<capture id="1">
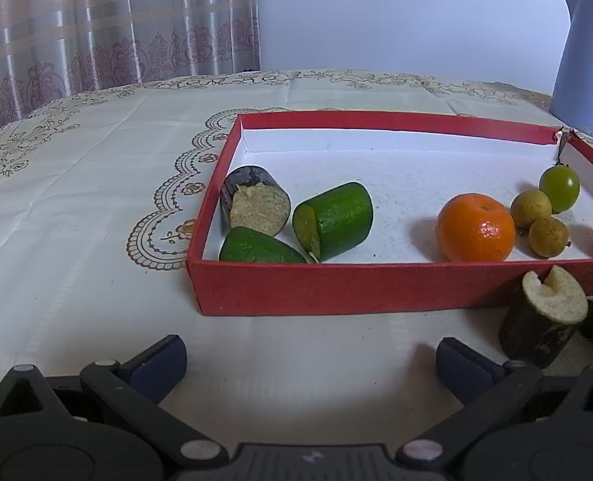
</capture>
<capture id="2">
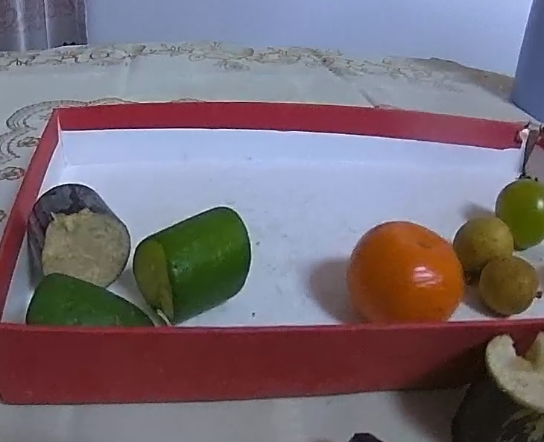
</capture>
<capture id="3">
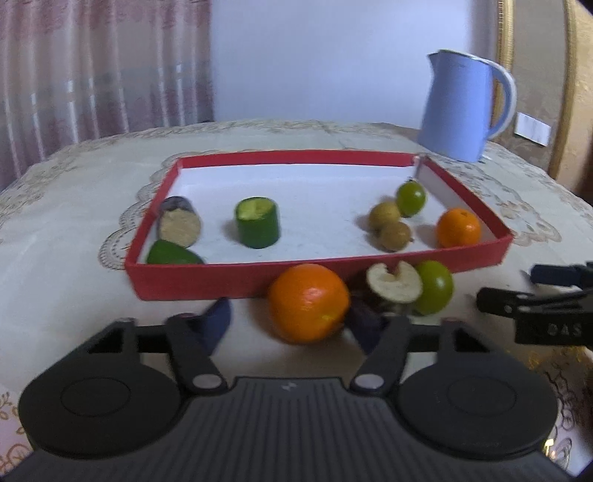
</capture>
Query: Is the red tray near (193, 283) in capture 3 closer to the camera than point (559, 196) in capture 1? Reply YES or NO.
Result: YES
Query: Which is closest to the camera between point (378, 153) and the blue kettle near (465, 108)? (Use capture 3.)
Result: point (378, 153)
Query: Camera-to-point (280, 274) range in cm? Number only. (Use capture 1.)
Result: 15.0
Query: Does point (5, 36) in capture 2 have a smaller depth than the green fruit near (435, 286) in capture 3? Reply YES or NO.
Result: NO
